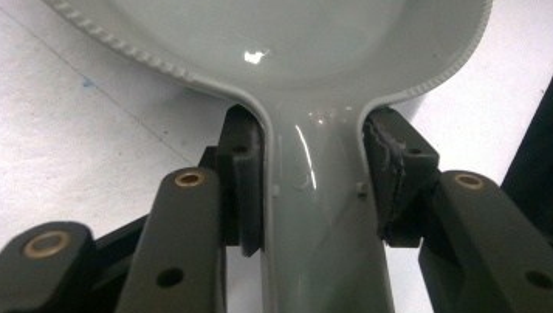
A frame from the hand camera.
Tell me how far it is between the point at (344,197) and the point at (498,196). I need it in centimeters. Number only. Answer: 3.4
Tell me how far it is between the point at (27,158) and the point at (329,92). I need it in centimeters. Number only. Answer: 9.5
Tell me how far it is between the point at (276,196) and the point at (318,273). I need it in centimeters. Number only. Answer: 2.1
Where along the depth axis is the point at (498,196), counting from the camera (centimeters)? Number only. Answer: 7.0
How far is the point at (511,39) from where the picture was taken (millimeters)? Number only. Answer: 177
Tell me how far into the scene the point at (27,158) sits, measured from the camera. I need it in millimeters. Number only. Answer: 104
